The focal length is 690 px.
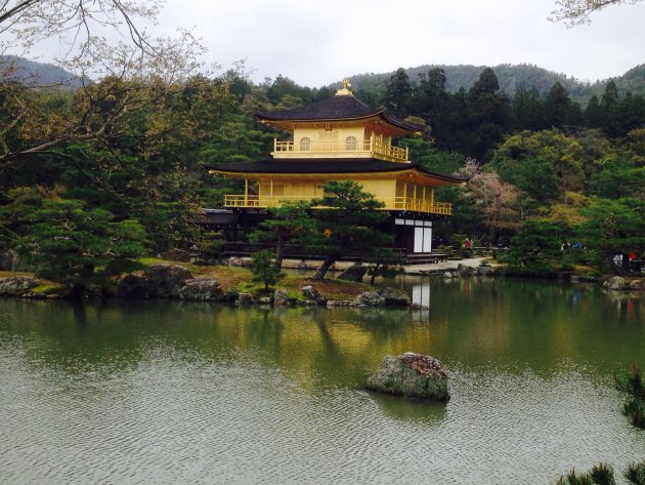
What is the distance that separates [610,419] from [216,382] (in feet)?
18.7

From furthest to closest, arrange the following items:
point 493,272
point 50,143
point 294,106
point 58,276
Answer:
point 294,106 → point 493,272 → point 58,276 → point 50,143

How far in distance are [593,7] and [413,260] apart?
2485 centimetres

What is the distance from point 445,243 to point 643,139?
1777 centimetres

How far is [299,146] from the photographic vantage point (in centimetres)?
3525

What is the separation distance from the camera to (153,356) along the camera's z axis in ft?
41.3

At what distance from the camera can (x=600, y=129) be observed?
174 feet

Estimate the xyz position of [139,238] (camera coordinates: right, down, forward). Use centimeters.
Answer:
(-545, -12, 2072)

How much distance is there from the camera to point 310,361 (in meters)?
12.4

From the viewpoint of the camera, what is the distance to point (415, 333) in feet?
50.2

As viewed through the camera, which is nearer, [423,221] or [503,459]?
[503,459]

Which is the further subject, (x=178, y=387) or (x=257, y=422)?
(x=178, y=387)

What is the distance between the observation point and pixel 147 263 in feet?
78.0

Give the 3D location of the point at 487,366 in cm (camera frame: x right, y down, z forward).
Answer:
(292, 219, 1227)

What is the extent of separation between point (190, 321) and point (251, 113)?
39.5 metres

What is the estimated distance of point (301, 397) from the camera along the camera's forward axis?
32.9 ft

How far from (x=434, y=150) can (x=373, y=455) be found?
42293 millimetres

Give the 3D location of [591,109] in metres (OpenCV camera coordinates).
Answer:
(21.78, -10.78, 56.31)

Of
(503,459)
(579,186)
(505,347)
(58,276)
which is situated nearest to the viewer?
(503,459)

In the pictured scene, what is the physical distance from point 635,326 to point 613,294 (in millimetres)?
8098

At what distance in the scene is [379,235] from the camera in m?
21.6

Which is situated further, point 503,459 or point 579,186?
point 579,186

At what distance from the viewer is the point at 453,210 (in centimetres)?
4094
